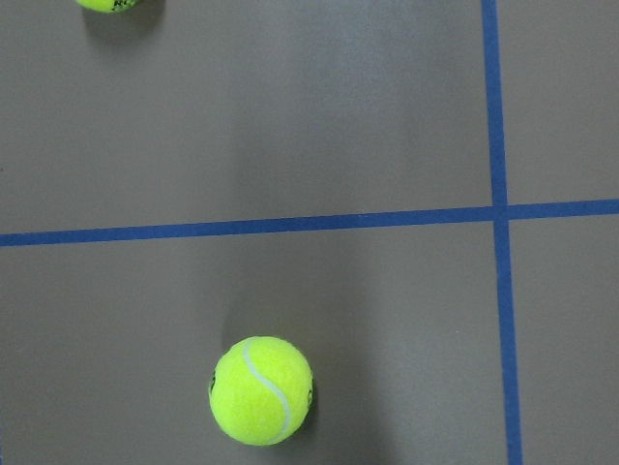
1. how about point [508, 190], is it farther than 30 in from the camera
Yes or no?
no
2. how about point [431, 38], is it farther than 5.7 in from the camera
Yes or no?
yes
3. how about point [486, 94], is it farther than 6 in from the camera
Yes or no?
yes
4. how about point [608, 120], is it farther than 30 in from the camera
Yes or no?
no
